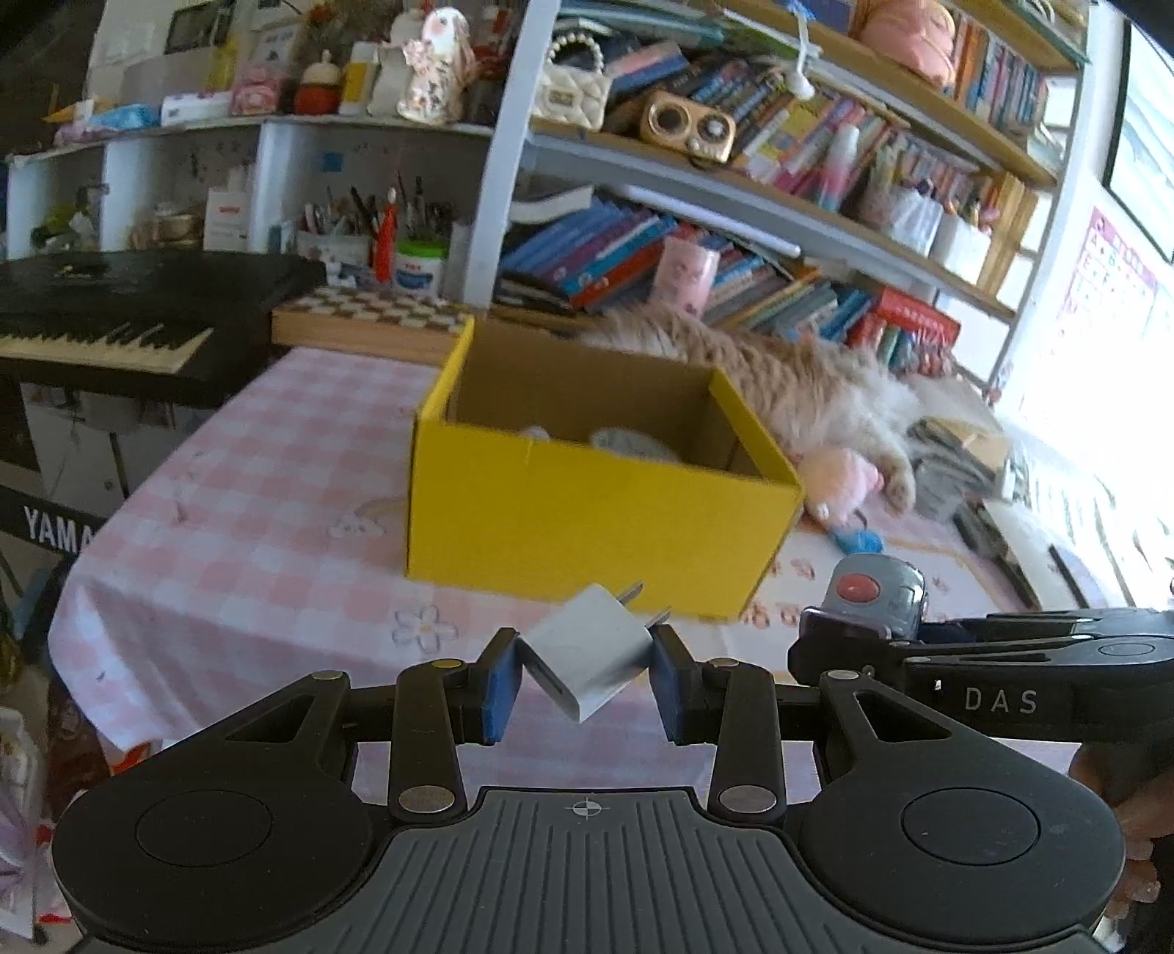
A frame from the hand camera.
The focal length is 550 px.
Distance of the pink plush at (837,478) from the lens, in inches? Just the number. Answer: 19.9
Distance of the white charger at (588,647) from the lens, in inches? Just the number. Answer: 5.1
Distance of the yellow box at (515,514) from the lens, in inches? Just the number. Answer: 12.5
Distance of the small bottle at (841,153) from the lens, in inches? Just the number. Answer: 26.2
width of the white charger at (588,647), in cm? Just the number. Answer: 2.9
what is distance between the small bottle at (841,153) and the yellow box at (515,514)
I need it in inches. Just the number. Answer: 31.1
